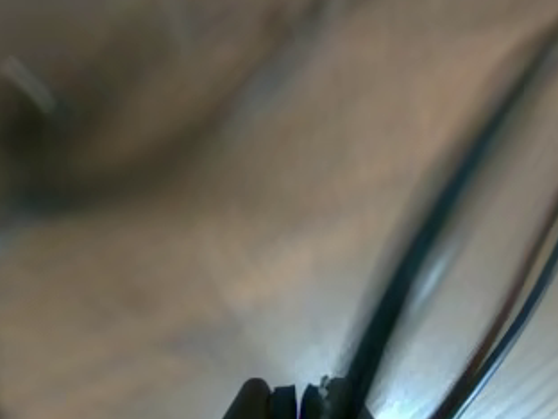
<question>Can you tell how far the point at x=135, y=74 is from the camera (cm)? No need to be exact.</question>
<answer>22</answer>
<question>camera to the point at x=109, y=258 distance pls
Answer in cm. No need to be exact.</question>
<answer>21</answer>
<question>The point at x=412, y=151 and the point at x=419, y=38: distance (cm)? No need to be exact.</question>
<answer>4</answer>
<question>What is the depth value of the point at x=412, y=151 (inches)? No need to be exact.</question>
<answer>9</answer>
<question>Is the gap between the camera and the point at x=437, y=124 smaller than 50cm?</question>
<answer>Yes</answer>
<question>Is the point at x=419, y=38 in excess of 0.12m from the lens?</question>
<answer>Yes</answer>
